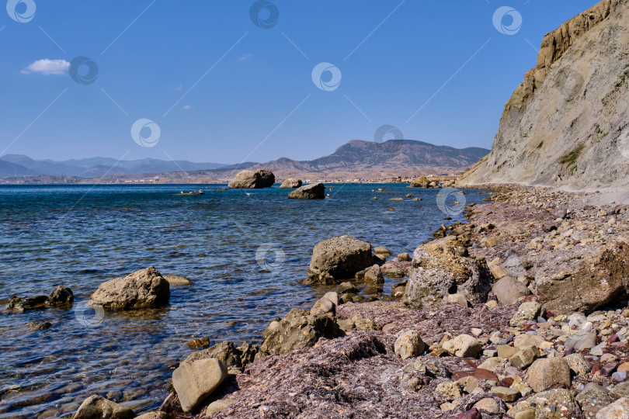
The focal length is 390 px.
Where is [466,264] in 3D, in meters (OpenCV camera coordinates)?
(4.17, 1.53, 10.74)

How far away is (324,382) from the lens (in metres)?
5.99

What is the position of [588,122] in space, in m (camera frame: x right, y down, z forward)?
(32.05, -10.14, 45.75)

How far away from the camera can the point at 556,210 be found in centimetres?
2464

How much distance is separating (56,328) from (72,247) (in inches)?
553

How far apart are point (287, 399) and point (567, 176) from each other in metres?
46.4

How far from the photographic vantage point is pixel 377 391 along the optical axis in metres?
5.78

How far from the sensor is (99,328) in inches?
392

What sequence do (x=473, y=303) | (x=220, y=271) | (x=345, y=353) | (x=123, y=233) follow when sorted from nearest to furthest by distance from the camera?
(x=345, y=353) < (x=473, y=303) < (x=220, y=271) < (x=123, y=233)

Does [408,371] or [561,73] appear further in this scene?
[561,73]

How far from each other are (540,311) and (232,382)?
615 cm

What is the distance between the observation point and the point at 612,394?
14.7ft

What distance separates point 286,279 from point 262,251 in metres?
6.01

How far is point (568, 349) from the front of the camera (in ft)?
19.4

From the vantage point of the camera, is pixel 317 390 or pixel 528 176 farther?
pixel 528 176

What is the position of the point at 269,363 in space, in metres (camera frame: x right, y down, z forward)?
(-0.85, 2.88, 7.30)

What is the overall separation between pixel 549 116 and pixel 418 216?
37.8 meters

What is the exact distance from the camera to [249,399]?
5.91m

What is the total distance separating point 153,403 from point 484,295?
27.0 ft

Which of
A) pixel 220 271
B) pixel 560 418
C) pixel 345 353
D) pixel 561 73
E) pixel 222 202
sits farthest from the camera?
pixel 222 202

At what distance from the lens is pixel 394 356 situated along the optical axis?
711 centimetres

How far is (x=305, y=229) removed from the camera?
29953 mm

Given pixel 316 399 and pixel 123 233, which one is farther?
pixel 123 233
